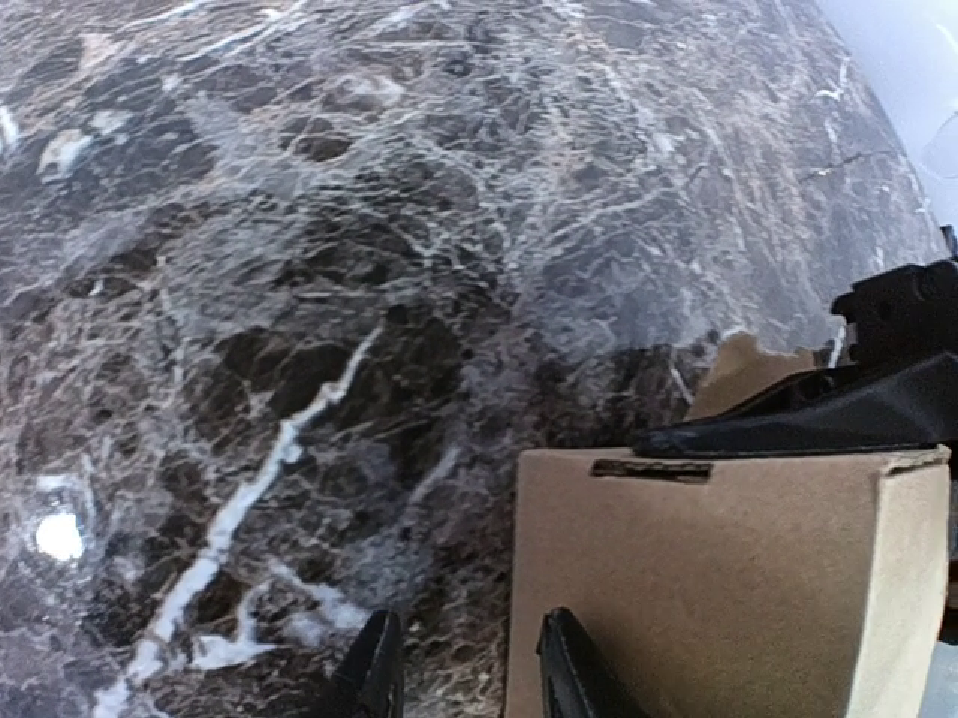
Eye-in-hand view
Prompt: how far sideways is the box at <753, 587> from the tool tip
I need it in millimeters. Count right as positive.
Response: 39

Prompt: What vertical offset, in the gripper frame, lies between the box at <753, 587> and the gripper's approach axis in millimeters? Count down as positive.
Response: -32

